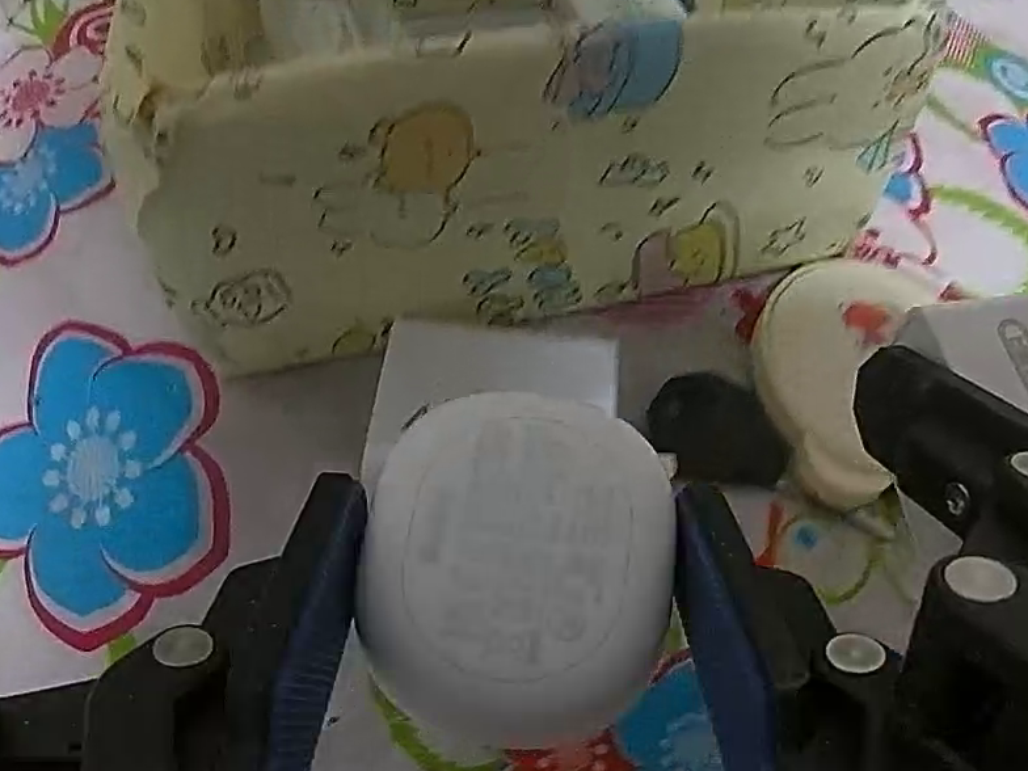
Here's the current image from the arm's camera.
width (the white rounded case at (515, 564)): 4 centimeters
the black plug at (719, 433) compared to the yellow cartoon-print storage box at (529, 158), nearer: the yellow cartoon-print storage box
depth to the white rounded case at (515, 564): 10 centimeters
